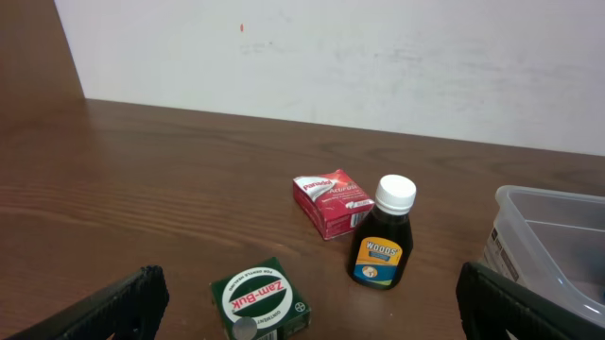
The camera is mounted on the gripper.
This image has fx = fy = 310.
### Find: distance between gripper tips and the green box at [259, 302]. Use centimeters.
16.7 centimeters

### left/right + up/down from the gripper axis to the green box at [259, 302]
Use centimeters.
left by 3.5 centimeters / down by 12.8 centimeters

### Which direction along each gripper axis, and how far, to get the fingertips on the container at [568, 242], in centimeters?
right by 25.6 centimeters / down by 12.0 centimeters / forward by 16.4 centimeters

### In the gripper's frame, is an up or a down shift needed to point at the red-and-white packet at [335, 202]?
down

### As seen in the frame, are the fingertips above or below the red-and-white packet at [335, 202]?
below

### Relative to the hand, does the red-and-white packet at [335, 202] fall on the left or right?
right

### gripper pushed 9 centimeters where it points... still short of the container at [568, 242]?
yes

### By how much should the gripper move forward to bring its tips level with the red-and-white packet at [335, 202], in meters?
0.222 meters

